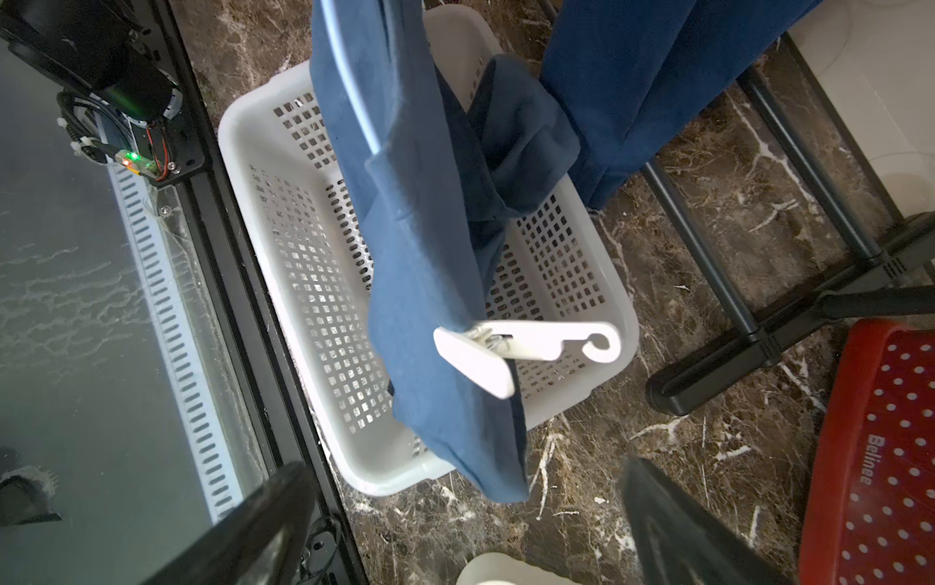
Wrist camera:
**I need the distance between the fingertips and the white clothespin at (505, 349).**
0.04 meters

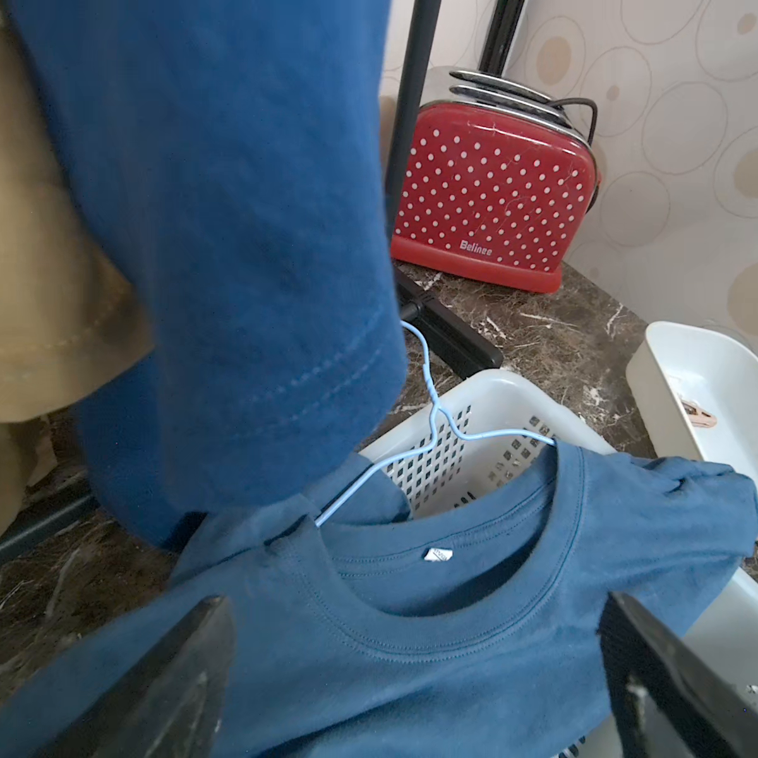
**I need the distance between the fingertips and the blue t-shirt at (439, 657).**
0.15 meters

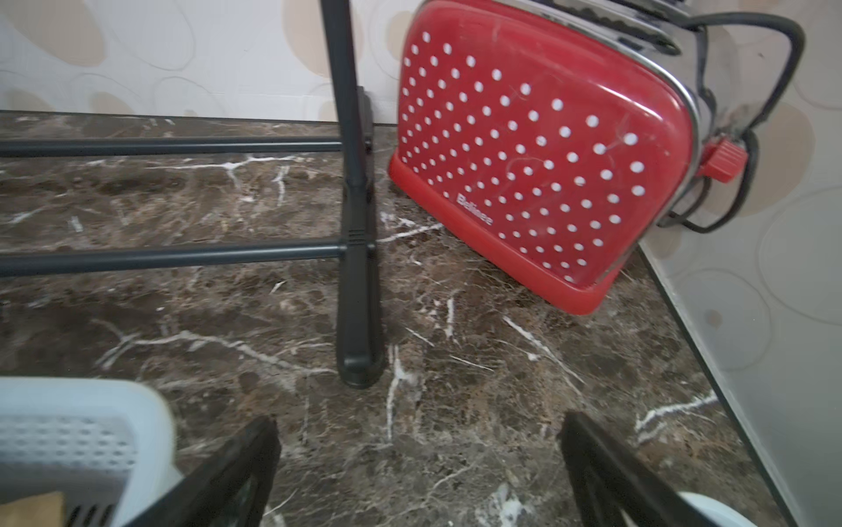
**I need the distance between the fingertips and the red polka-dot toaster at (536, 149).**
0.20 meters

